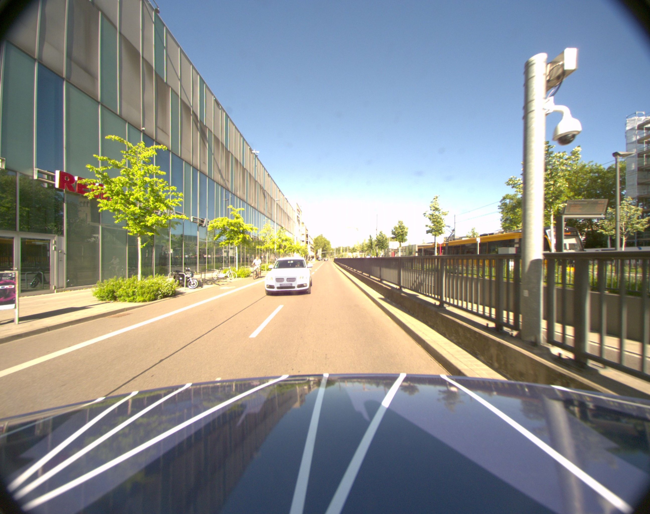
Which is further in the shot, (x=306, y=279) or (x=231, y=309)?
(x=306, y=279)

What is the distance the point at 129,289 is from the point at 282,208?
160 ft

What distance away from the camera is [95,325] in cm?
637

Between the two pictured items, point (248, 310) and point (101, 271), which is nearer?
point (248, 310)

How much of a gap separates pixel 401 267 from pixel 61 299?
42.1 ft

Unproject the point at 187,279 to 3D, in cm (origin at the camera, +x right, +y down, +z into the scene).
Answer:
(-724, 102, 1190)

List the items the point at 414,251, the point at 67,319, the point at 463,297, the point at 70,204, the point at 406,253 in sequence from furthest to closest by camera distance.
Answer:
the point at 406,253 > the point at 414,251 > the point at 70,204 > the point at 67,319 > the point at 463,297

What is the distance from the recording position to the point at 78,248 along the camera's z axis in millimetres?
10520

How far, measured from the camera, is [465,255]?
77.9 ft

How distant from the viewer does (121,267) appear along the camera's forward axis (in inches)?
490

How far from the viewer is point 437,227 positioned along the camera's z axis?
19.2 metres

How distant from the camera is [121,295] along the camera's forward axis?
826cm

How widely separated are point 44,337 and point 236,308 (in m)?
4.33

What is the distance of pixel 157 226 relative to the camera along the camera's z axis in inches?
375

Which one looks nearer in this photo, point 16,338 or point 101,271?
point 16,338

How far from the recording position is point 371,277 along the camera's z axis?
11.2 meters

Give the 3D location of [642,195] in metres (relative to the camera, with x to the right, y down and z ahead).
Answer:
(44.05, -8.96, 31.76)

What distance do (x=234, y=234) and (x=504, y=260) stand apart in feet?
62.1

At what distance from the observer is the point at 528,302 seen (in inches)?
92.3

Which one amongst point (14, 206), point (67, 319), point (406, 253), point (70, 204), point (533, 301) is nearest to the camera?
point (533, 301)

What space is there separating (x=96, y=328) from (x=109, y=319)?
0.88 metres

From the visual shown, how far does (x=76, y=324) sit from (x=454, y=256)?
28.7 metres

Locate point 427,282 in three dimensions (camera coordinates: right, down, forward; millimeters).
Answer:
(2182, 504, 4907)
